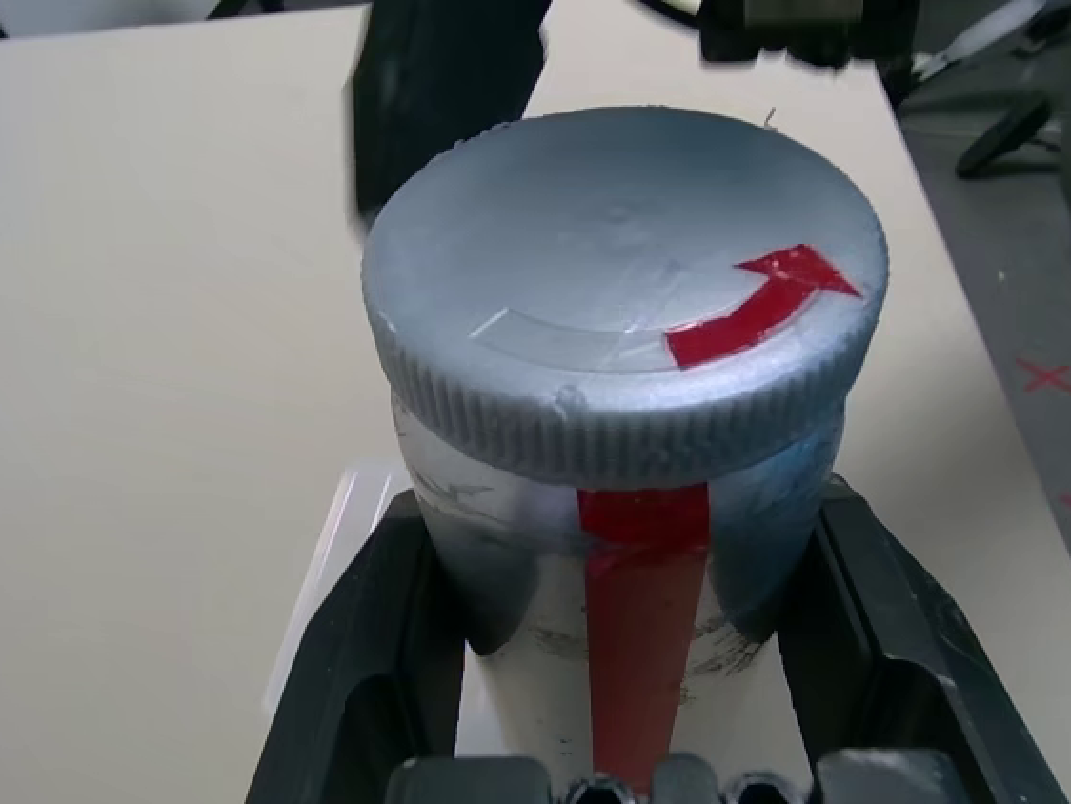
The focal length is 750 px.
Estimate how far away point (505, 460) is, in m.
0.07
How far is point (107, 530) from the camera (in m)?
0.31
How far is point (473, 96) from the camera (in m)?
0.11
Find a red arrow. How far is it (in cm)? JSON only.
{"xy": [797, 271], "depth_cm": 6.9}
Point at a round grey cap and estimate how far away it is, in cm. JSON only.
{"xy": [620, 296], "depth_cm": 6.8}
